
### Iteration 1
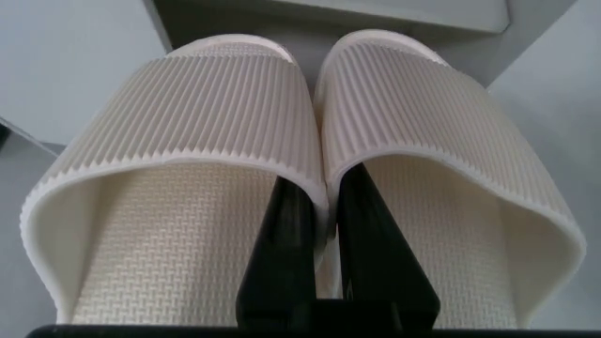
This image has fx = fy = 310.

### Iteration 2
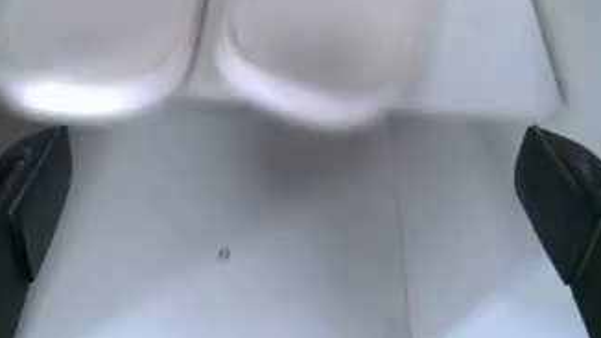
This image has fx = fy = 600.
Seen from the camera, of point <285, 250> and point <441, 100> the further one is point <285, 250>.
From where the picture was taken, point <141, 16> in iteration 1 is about 21.4 cm away.
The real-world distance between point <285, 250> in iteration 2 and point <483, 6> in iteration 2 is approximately 27.4 cm.
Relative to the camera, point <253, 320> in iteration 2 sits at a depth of 47.3 cm.
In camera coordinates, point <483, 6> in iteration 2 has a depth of 29.4 cm.
